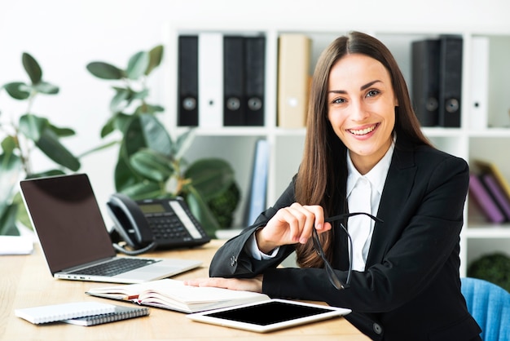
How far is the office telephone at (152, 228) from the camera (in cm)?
284.0
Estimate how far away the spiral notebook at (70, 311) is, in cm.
197.0
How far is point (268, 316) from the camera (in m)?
1.98
